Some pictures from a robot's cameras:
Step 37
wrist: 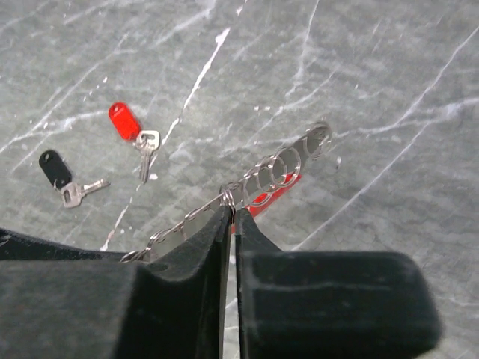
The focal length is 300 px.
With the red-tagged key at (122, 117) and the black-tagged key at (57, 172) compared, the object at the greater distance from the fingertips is the black-tagged key.
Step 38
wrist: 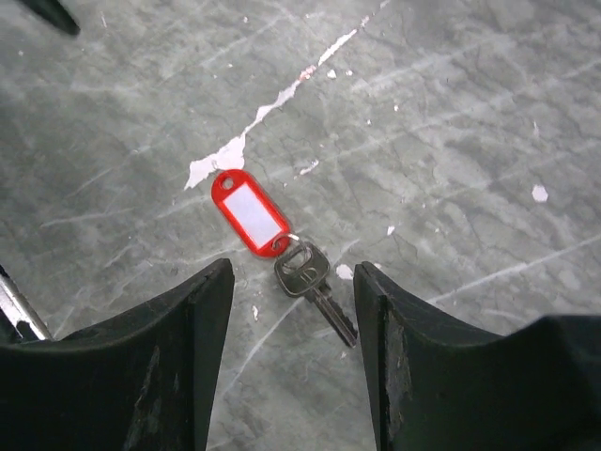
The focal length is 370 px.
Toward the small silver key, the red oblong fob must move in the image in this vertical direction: down.
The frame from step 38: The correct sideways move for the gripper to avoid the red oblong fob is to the right.
